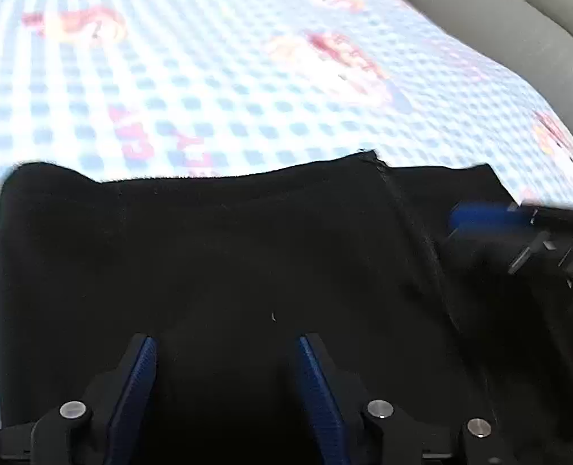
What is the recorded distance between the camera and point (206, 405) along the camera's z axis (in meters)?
0.119

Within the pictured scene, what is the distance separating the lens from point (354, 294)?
17.6cm

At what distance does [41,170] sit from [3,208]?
0.028m

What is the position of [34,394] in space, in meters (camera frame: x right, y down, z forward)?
(-0.090, 0.059, 0.095)

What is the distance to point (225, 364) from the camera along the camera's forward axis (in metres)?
0.130

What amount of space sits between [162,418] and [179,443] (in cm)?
1.1

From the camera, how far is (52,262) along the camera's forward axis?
128 mm

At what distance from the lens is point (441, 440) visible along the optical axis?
0.222ft

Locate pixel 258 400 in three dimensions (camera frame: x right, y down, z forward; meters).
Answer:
(-0.009, 0.065, 0.126)

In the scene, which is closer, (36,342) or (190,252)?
(36,342)

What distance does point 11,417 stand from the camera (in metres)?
0.085

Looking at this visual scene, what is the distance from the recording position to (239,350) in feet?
0.444

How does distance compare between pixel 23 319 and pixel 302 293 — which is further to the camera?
pixel 302 293

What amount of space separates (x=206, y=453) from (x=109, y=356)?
53 millimetres

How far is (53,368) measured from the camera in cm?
10.4

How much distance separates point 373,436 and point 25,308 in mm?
135

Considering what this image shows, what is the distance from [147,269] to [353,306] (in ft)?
0.329

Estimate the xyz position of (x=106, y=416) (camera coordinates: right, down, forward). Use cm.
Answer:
(-3.9, 4.2, 6.4)

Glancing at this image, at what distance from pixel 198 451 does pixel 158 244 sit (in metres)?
0.092

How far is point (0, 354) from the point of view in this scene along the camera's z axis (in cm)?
9.7
